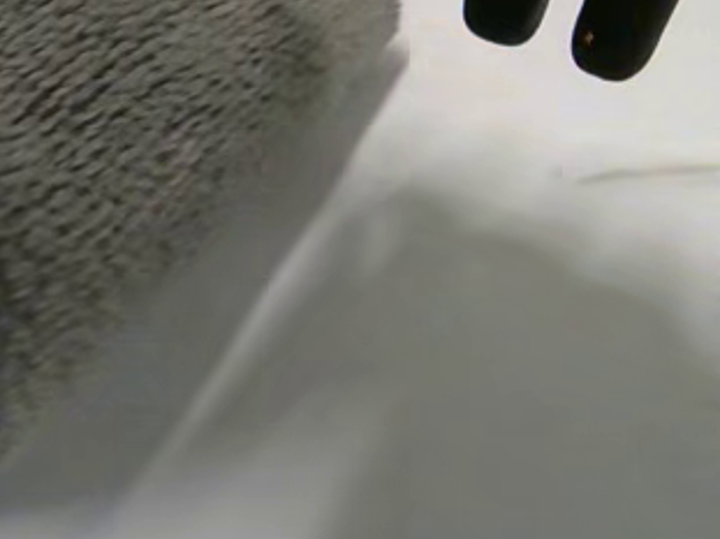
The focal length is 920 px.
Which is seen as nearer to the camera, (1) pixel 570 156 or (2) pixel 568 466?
(2) pixel 568 466

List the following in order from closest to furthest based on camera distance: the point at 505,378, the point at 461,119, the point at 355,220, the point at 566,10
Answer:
the point at 505,378 < the point at 355,220 < the point at 461,119 < the point at 566,10

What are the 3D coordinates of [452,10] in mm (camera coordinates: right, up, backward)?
(34, 96, -342)

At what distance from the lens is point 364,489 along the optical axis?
0.14 metres

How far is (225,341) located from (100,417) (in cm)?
2.9

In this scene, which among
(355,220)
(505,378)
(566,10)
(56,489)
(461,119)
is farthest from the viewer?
(566,10)

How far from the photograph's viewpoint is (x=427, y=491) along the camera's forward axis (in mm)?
141

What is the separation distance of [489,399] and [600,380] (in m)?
0.02

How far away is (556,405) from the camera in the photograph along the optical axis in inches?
6.23

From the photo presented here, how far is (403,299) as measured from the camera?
0.18 metres

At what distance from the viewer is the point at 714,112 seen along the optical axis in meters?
0.27

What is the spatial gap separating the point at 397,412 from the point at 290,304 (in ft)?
0.11

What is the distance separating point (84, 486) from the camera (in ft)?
0.44

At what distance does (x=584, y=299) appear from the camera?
0.19m

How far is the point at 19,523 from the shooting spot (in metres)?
0.13

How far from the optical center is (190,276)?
0.598ft

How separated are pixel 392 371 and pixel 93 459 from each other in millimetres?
53

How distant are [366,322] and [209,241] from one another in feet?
0.14

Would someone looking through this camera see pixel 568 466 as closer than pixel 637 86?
Yes

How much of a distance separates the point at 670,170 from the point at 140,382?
0.15 metres

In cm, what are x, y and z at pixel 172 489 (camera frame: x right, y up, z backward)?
(-2.8, -3.3, -13.6)

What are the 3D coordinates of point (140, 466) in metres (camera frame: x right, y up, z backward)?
(-0.034, -0.031, -0.140)

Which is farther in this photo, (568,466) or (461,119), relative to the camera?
(461,119)
